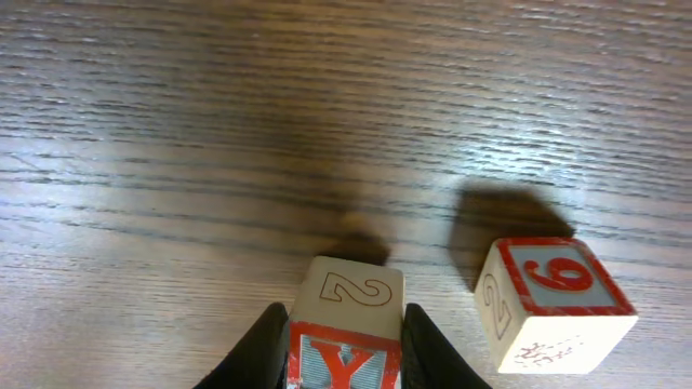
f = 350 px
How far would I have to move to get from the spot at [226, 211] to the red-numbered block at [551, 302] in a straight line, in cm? 9.6 cm.
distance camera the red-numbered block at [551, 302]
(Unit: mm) 95 mm.
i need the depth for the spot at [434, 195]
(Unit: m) 0.103 m.
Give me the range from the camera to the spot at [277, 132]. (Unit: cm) 9.0 cm.
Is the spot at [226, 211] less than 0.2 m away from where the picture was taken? Yep.
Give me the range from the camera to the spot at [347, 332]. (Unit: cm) 9.0 cm.
